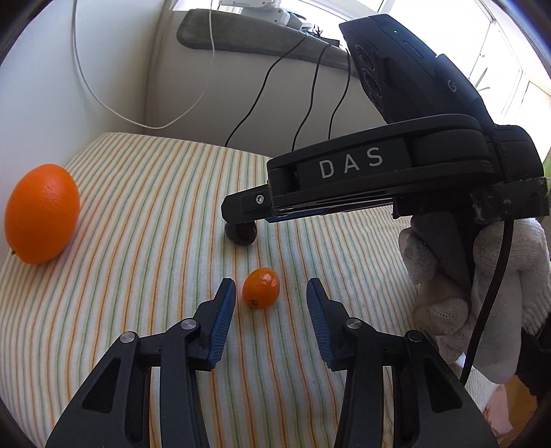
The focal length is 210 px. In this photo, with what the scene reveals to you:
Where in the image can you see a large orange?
(41,217)

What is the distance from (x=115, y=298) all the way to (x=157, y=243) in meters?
0.052

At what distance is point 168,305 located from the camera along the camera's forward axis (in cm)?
11.5

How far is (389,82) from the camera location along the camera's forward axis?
0.232ft

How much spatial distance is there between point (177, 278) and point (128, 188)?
0.102m

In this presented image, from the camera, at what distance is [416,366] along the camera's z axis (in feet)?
0.156

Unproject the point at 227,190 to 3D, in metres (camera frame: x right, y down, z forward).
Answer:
(-0.042, -0.037, 0.198)

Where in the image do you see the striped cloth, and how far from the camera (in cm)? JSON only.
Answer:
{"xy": [144, 220], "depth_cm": 14.6}

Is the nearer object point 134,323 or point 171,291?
point 134,323

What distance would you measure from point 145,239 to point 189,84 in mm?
309

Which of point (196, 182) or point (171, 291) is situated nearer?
point (171, 291)

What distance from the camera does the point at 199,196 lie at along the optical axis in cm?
18.1

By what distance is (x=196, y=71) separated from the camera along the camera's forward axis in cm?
27.6

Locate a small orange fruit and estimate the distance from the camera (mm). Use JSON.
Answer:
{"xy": [260, 288], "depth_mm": 127}

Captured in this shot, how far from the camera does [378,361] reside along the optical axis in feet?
0.175

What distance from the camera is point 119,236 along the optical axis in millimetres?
130

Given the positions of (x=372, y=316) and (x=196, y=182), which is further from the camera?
(x=196, y=182)

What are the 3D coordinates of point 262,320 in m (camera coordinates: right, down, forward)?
(-0.006, 0.060, 0.131)

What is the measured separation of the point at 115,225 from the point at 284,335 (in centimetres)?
14.9

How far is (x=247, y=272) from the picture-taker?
152 mm
